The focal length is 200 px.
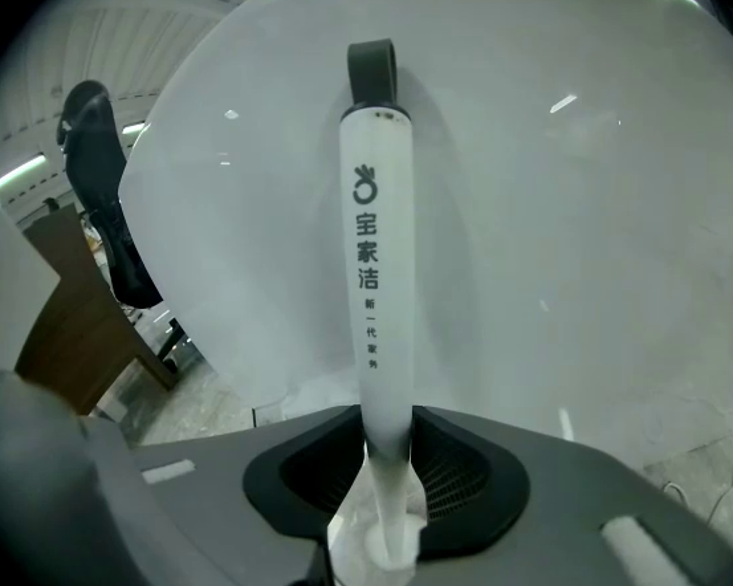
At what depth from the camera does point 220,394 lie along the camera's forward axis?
52.2cm

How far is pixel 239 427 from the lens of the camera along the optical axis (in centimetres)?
41.1

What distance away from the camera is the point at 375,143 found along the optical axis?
6.3 cm

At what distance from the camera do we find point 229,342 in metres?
0.304

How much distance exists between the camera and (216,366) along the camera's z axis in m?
0.338
